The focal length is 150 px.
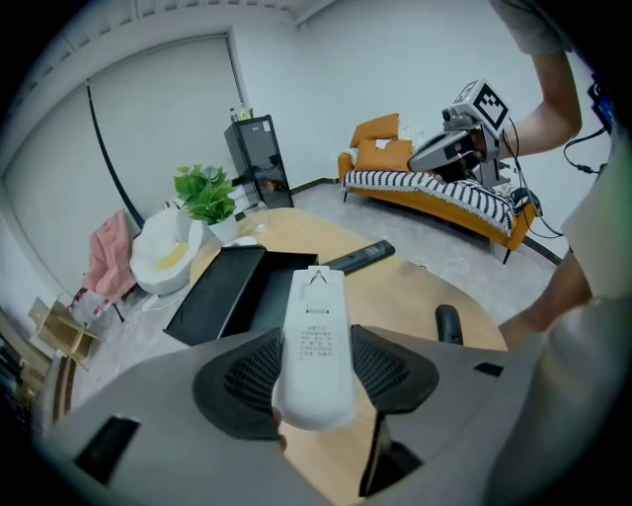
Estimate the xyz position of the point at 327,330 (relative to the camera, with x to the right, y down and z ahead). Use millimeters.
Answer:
(9, 51, 96)

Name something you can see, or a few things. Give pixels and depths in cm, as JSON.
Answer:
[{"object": "white remote control", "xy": [317, 336], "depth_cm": 9.3}]

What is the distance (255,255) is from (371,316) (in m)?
0.276

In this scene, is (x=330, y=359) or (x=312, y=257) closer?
(x=330, y=359)

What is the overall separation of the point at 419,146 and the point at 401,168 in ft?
1.386

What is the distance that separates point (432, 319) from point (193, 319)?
43.6cm

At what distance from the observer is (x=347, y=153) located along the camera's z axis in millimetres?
1336

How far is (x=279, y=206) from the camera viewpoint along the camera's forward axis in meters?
1.630

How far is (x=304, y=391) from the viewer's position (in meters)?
0.068

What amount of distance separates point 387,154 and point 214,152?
1923 millimetres

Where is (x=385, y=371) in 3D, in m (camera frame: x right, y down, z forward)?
(0.036, 0.058, 0.061)

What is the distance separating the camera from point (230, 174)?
164.2 centimetres

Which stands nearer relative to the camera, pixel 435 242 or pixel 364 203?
pixel 435 242

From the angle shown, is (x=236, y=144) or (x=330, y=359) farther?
(x=236, y=144)

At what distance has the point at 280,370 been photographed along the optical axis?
0.271 ft

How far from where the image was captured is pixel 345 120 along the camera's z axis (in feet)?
5.230

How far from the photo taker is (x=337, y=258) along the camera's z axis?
1.161 feet

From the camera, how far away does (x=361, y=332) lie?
0.083 m
